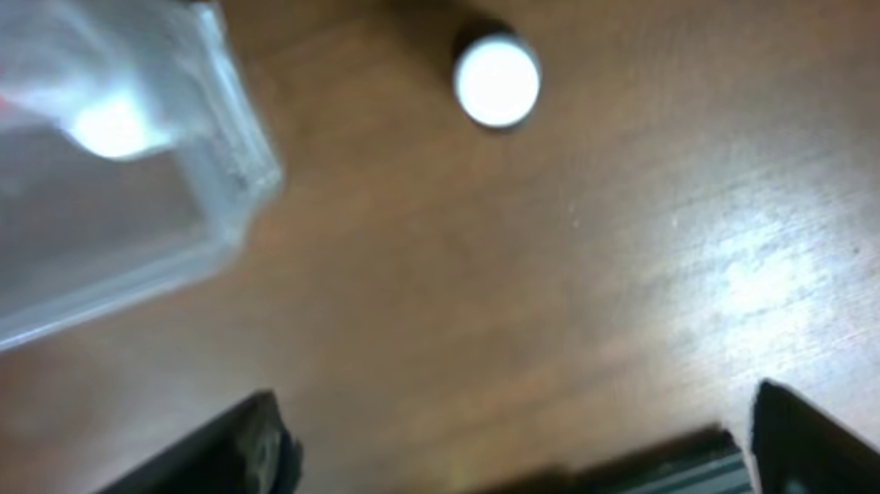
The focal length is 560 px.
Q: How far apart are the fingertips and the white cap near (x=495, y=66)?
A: 131 mm
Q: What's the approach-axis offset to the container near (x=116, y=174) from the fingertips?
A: 218 mm
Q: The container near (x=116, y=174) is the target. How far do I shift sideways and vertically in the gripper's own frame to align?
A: Left 214 mm, down 36 mm
